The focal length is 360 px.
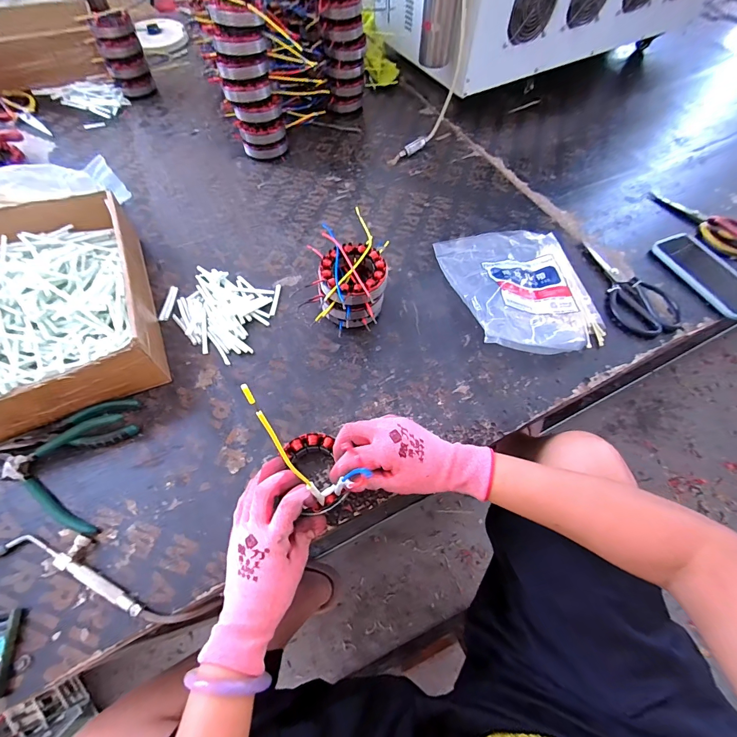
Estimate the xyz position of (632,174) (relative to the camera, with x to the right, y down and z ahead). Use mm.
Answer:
(546, -401, 742)

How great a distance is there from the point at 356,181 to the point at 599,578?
28.18 inches

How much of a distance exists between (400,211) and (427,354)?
1.025ft

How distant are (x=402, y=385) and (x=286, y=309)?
8.26 inches

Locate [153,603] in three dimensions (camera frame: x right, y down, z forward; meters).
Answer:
(-0.211, 0.230, 0.351)

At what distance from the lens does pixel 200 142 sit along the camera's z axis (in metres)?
0.755

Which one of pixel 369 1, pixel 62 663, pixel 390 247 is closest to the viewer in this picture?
pixel 62 663

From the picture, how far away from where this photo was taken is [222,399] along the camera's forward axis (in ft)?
1.523

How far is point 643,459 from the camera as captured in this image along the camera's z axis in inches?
38.65

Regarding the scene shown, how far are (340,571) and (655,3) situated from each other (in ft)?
4.990

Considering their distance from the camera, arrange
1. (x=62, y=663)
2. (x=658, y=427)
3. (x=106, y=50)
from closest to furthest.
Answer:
1. (x=62, y=663)
2. (x=106, y=50)
3. (x=658, y=427)

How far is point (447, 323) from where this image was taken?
0.531m

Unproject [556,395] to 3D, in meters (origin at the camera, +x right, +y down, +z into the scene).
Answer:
(0.245, 0.036, 0.470)

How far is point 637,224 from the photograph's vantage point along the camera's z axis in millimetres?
636

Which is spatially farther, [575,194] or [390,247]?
[575,194]

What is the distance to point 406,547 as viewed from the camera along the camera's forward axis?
0.887m

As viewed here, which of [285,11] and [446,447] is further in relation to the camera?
[285,11]

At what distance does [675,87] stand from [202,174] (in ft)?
4.050

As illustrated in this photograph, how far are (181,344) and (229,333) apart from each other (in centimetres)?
6.7

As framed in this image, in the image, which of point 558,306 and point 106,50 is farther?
point 106,50

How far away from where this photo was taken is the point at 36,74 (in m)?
0.795

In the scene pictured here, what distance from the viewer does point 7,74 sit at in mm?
775

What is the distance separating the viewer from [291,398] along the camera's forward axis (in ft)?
1.524
